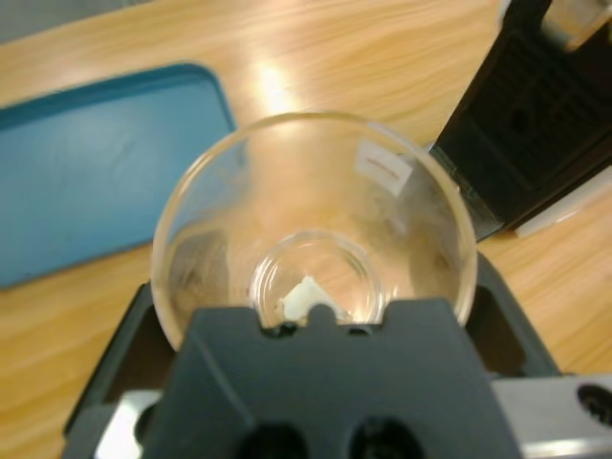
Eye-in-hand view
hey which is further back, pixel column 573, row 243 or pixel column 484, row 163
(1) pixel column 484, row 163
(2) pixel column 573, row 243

2

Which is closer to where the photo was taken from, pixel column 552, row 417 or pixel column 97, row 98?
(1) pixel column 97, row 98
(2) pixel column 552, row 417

2

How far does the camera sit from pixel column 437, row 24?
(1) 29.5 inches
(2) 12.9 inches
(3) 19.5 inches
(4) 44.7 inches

2

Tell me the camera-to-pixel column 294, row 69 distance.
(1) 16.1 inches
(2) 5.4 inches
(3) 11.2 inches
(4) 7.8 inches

3

